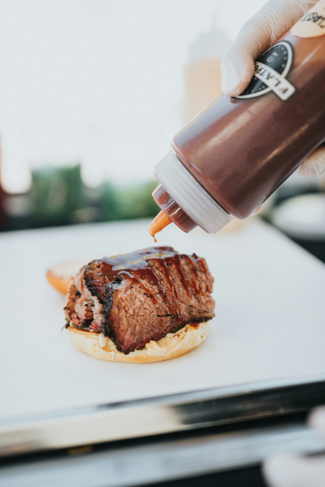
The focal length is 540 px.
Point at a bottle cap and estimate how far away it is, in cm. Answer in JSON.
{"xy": [190, 194], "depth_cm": 36.3}
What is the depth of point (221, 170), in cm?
35.6
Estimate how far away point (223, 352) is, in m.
0.426
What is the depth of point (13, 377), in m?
0.404
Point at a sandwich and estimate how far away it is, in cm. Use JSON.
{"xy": [140, 305], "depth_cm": 40.0}
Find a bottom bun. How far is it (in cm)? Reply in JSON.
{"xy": [145, 353], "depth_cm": 40.6}
